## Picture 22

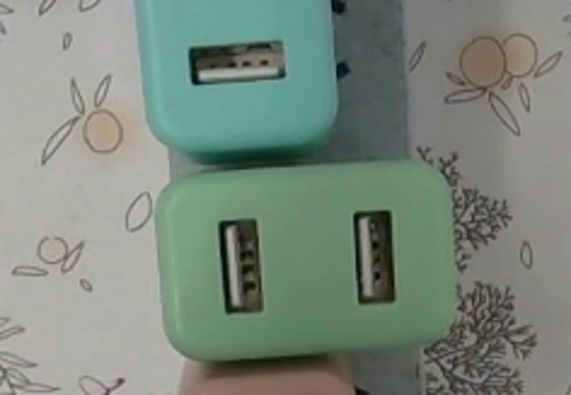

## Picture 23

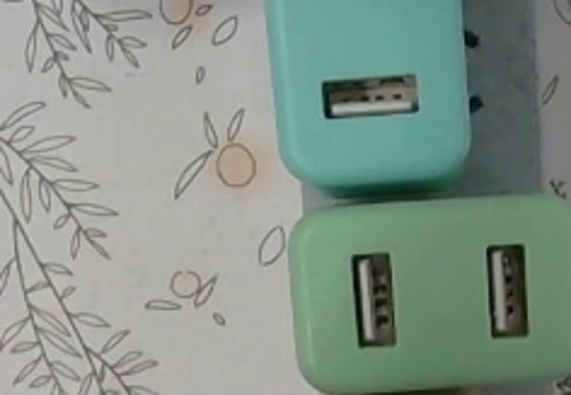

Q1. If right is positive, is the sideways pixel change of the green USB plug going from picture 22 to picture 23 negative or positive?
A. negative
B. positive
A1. B

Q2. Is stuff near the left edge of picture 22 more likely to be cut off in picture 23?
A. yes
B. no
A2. B

